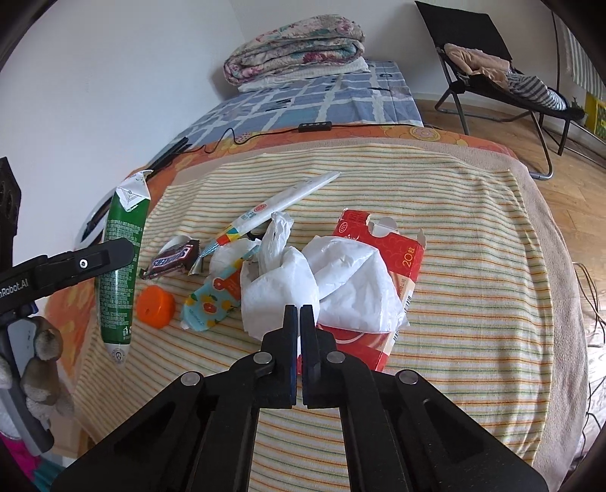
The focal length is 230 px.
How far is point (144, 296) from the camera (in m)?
0.216
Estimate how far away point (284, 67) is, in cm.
89.0
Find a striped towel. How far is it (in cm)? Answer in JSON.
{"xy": [478, 337], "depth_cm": 13.5}
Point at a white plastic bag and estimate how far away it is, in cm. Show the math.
Position in the image: (356, 289)
Edges: (343, 238), (364, 332)
Apparent span = √((364 − 343)² + (332 − 238)²) = 96 px
Physical span ≈ 6.3 cm
Depth = focal length × physical span ÷ apparent span = 230 × 6.3 ÷ 96 = 15.1 cm
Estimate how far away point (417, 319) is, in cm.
16.0
